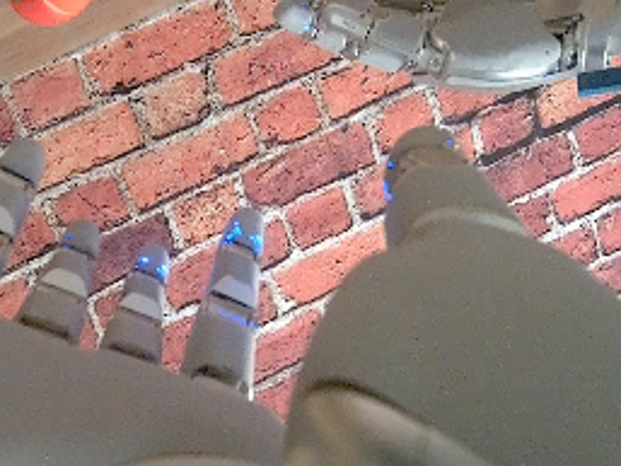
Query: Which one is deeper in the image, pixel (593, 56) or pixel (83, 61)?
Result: I think pixel (83, 61).
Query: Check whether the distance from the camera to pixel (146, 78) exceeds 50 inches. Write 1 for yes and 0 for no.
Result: 0
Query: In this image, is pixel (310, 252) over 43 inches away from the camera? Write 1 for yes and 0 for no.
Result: 0
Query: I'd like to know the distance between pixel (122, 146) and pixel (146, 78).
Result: The distance is about 3.3 inches.
